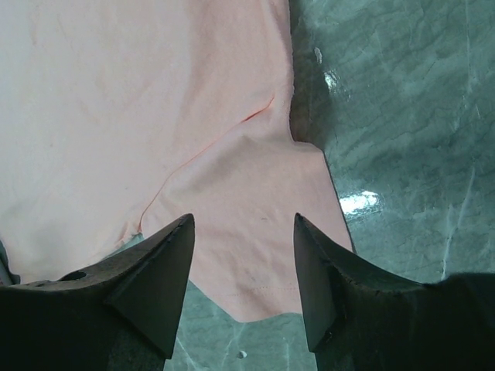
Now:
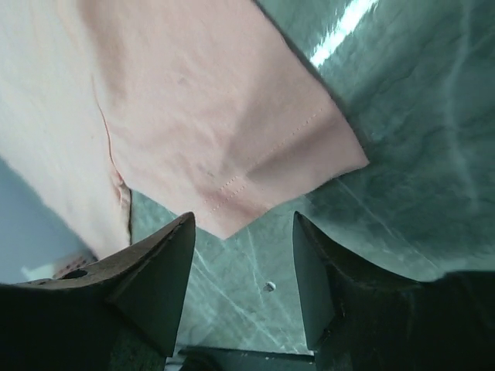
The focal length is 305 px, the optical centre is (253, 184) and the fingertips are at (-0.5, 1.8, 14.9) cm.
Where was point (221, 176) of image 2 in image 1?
[260, 283]
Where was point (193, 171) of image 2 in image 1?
[239, 271]
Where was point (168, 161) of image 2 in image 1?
[215, 252]
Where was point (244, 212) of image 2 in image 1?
[265, 310]
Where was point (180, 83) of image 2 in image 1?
[261, 219]
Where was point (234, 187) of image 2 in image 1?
[265, 292]
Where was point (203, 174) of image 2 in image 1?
[248, 277]
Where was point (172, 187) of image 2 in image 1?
[209, 270]
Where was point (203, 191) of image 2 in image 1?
[240, 286]
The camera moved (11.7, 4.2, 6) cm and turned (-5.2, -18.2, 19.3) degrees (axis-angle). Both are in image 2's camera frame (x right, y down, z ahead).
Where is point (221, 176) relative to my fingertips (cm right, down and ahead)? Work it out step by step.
Match in image 1: (260, 283)
Lens distortion: small
Corrected for the turn = (260, 283) rotated by (5.2, 18.2, -19.3) degrees = (388, 235)
Disparity in x = 388 − 221 = 167 px
Pixels from centre = 388 − 253 = 135 px
Depth = (focal length × move right − pixels from centre × move ahead) ÷ disparity = (305 × 11.7 − 135 × 6) ÷ 167 = (3568.5 − 810) ÷ 167 = 2758.5 ÷ 167 = 16.5 cm
Right of the camera = (x − centre x) × depth ÷ focal length = (221 − 253) × 16.5 ÷ 305 = -1.7 cm
Down from the camera = (y − centre y) × depth ÷ focal length = (176 − 184) × 16.5 ÷ 305 = -0.4 cm
From the fingertips = (right, down, depth) − fingertips = (-1.7, -0.4, 16.5) − (-0.5, 1.8, 14.9) = (-1.2, -2.2, 1.6) cm
Between the fingers? no
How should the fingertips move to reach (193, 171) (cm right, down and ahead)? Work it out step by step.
Match in image 1: (239, 271)
Lens distortion: small
Corrected for the turn = (239, 271) rotated by (5.2, 18.2, -19.3) degrees = (362, 229)
Disparity in x = 362 − 193 = 169 px
Pixels from centre = 362 − 253 = 109 px
Depth = (focal length × move right − pixels from centre × move ahead) ÷ disparity = (305 × 11.7 − 109 × 6) ÷ 169 = (3568.5 − 654) ÷ 169 = 2914.5 ÷ 169 = 17.2 cm
Right of the camera = (x − centre x) × depth ÷ focal length = (193 − 253) × 17.2 ÷ 305 = -3.4 cm
Down from the camera = (y − centre y) × depth ÷ focal length = (171 − 184) × 17.2 ÷ 305 = -0.7 cm
From the fingertips = (right, down, depth) − fingertips = (-3.4, -0.7, 17.2) − (-0.5, 1.8, 14.9) = (-2.9, -2.5, 2.3) cm
Between the fingers? no
